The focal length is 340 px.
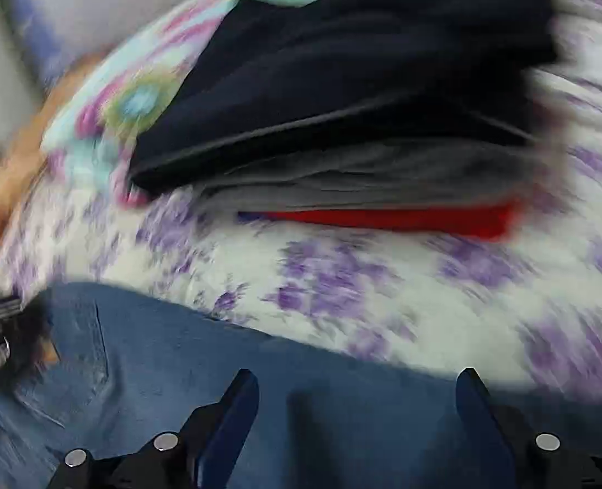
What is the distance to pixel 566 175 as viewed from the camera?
0.205m

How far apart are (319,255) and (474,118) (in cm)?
13.7

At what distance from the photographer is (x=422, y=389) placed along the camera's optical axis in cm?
15.4

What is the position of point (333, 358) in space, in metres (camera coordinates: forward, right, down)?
(0.172, 0.016, 0.060)

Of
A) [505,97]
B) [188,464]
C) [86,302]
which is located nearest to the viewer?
[188,464]

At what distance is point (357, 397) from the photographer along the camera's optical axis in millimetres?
159

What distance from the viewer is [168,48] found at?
0.979 feet

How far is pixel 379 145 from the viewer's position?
0.168 meters

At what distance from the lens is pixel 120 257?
28.6cm

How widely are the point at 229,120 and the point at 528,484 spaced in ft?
0.642

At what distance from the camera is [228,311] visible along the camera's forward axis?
0.762 ft

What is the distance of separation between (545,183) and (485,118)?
0.412 feet

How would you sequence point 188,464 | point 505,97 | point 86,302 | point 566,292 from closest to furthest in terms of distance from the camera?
point 188,464 → point 505,97 → point 566,292 → point 86,302

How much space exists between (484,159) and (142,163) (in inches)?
8.15

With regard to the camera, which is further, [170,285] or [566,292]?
[170,285]

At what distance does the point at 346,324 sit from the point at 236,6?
0.333 m

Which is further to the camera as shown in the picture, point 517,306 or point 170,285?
point 170,285

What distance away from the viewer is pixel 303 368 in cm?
17.3

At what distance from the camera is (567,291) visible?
161 millimetres

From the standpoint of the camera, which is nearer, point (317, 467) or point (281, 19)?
point (317, 467)

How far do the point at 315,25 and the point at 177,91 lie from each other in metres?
0.134

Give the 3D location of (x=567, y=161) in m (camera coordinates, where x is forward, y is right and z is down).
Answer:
(0.210, 0.213, -0.077)

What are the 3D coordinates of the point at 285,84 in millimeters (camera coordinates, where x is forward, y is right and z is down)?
(159, -10, -81)
